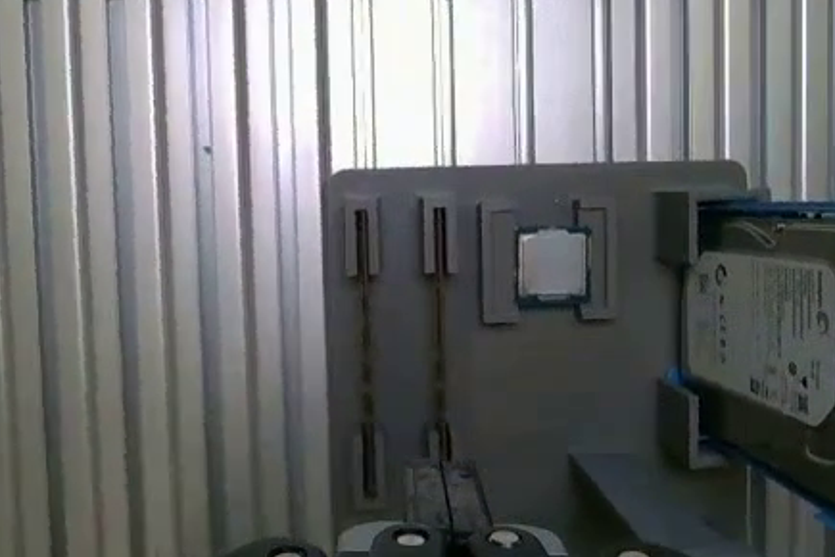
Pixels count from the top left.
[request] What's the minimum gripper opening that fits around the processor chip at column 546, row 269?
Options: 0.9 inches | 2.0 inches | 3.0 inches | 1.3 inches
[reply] 1.3 inches
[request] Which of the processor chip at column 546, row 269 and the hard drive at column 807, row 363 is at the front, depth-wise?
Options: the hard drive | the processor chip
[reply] the hard drive
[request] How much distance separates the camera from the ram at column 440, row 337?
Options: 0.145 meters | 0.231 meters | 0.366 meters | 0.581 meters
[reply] 0.366 meters
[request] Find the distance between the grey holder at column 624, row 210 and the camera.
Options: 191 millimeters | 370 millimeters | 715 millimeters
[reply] 370 millimeters
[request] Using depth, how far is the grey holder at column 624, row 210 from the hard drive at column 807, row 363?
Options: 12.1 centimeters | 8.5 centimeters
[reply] 12.1 centimeters
